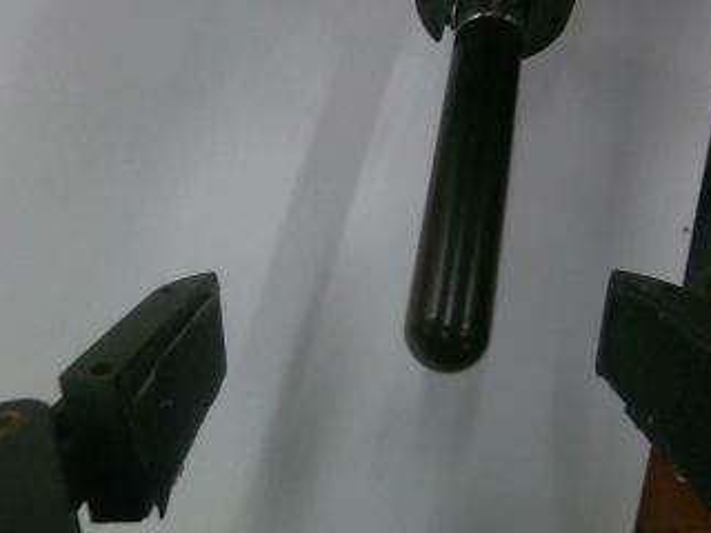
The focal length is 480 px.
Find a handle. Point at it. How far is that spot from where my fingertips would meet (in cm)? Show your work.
Where the fingertips would meet: pixel (406, 294), depth ≈ 11.2 cm
Handle: pixel (449, 323), depth ≈ 8.6 cm
Forward = object depth − fingertip depth = 8.6 − 11.2 = -2.6 cm
Right of the fingertips ≈ 0.5 cm
Down from the fingertips ≈ 0.4 cm
Distance = √(forward² + right² + down²) = √((-2.6)² + 0.5² + 0.4²) = 2.7 cm
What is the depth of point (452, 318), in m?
0.087
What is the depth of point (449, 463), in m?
0.148
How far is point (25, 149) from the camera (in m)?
0.166
